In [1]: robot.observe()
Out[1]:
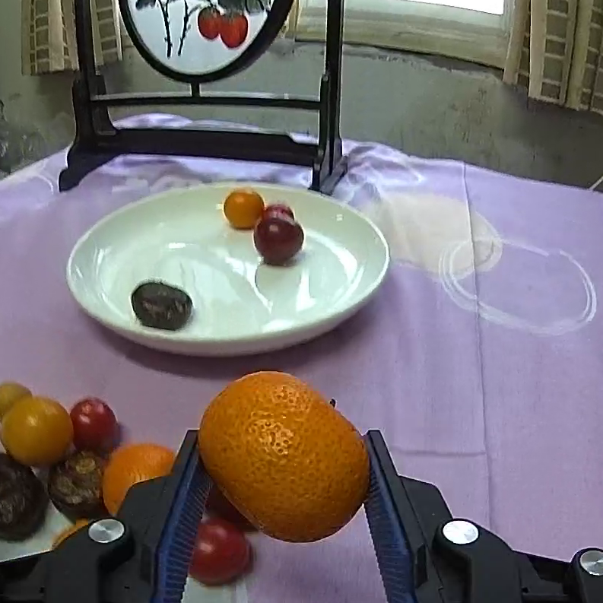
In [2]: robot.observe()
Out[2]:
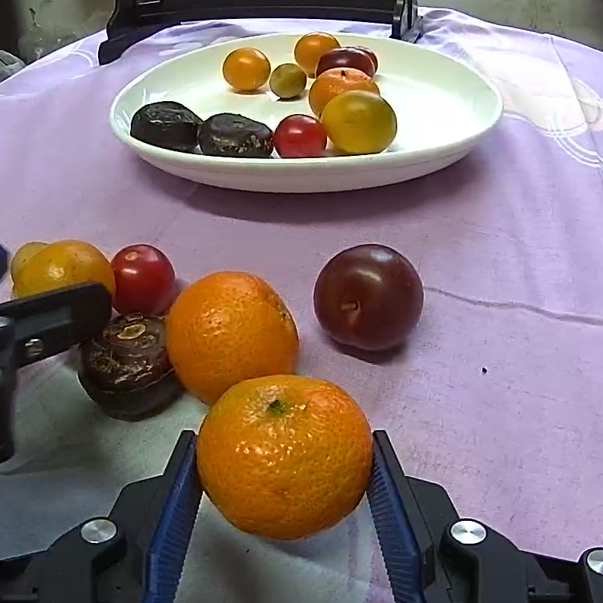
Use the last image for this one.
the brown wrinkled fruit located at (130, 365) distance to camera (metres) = 0.150
